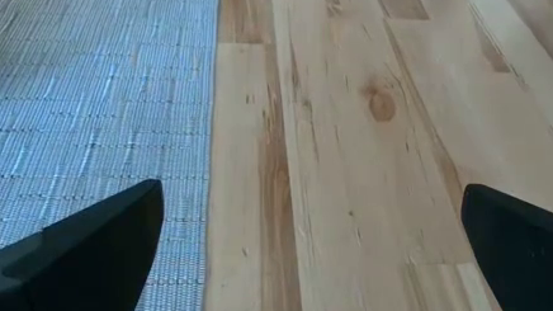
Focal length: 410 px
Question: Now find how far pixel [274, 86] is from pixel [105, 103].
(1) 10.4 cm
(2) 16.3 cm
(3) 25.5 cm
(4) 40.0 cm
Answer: 1

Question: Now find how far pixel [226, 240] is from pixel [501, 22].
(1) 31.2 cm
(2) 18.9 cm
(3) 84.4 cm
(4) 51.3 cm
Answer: 1

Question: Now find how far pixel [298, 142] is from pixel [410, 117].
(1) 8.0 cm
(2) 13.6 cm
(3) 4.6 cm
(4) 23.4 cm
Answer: 1

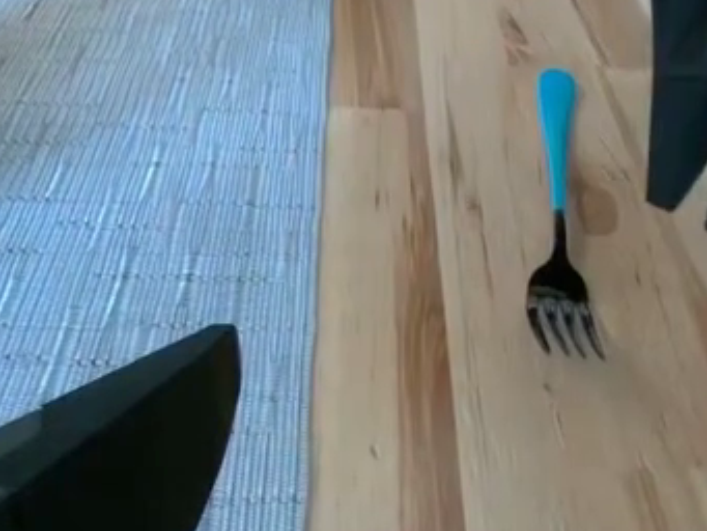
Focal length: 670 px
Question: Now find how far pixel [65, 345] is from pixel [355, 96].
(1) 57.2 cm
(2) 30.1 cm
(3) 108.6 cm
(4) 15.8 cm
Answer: 4

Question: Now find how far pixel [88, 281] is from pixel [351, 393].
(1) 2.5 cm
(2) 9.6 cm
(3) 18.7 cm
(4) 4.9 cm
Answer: 2

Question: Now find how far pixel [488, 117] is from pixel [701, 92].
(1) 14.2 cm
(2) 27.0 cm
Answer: 1

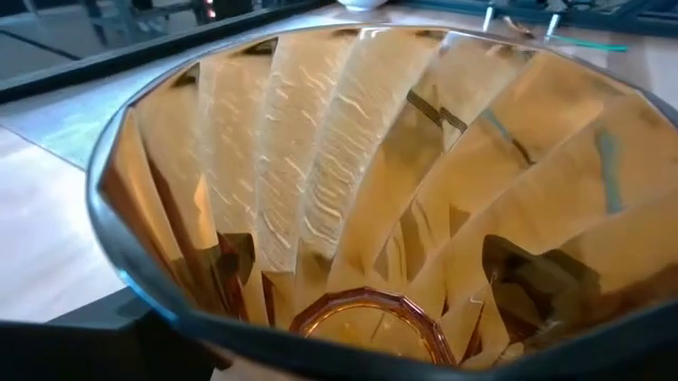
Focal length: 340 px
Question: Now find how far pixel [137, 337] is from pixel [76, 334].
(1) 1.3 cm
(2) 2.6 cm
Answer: 1

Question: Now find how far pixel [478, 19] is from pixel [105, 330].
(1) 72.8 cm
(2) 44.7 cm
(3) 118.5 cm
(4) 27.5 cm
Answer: 1

